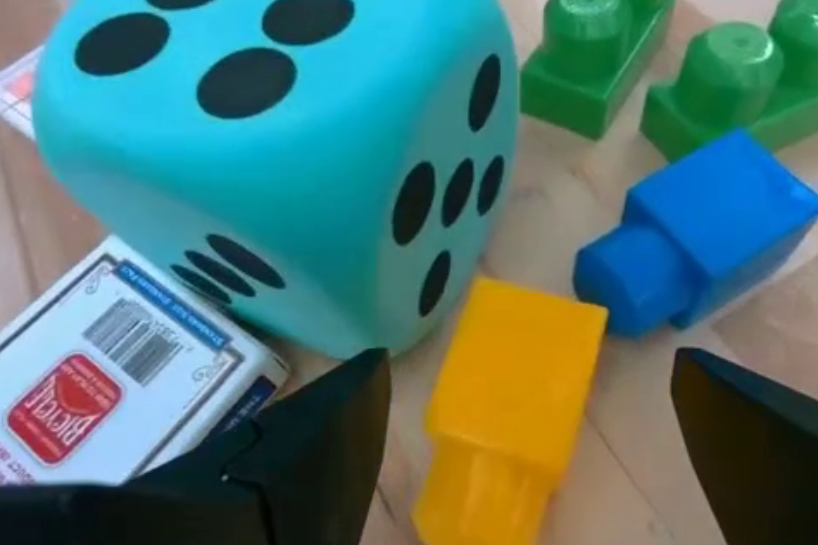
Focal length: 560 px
wrist-cam vertical offset from the gripper's centerline to the cyan dotted die at [276, 97]: up: 2.0 inches
the cyan dotted die at [276, 97] sideways correction: left: 1.8 inches
